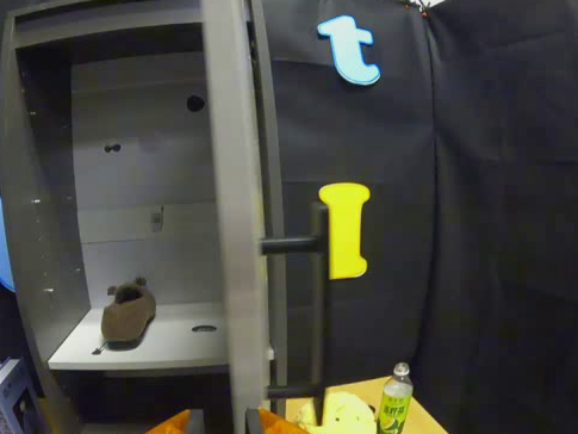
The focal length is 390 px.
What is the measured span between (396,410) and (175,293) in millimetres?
523

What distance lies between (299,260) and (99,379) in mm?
586

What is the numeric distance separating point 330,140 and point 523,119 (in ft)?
1.72

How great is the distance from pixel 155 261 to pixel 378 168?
25.19 inches

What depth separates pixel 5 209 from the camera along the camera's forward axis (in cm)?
40.4

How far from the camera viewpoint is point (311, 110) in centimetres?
97.8

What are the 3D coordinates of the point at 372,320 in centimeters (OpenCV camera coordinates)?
(24.9, 33.2, 107.4)

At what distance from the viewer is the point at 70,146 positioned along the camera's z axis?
664mm

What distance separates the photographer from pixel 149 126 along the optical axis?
71.1 centimetres

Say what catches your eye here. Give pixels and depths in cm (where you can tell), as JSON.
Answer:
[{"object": "small bottle", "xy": [395, 402], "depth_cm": 64.7}, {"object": "grey shoe cabinet", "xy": [36, 197], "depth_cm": 49.7}, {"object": "black bar handle", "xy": [317, 304]}]

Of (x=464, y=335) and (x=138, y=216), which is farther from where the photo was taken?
(x=464, y=335)

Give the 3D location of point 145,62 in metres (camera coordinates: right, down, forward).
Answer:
(-0.271, -0.364, 0.692)

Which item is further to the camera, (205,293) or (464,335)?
(464,335)

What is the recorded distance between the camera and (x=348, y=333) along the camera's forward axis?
3.479 feet

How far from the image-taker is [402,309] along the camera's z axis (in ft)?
3.59

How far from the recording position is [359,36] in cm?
100.0

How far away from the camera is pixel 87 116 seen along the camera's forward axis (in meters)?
0.68

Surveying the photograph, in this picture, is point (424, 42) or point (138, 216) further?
point (424, 42)
